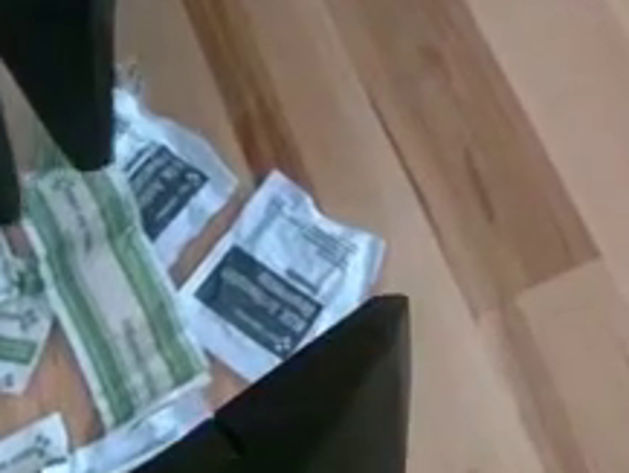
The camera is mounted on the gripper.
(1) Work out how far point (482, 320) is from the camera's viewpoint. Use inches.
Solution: ~11.0 in
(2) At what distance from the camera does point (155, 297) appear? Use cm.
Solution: ~30.0 cm
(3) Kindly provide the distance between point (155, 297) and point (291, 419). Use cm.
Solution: ~22.7 cm
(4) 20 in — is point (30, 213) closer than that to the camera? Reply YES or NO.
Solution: YES
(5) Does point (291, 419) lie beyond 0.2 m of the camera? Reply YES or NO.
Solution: NO
